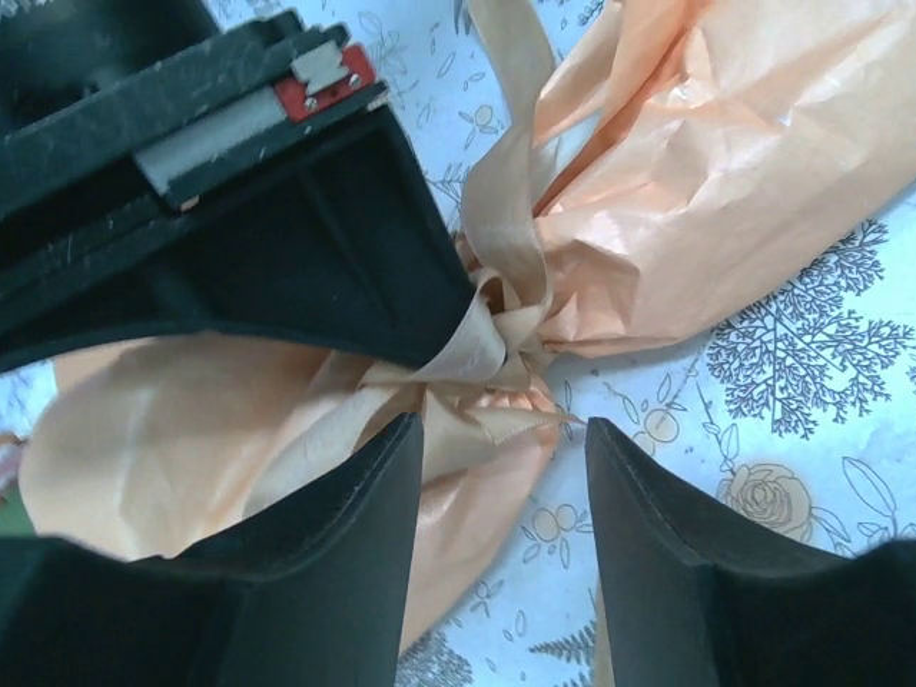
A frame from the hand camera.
[INFO] axial distance tip to the peach-orange paper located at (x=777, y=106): 7.0 centimeters
[INFO] the peach-orange paper lateral offset from jaws: 7.0 centimeters to the right
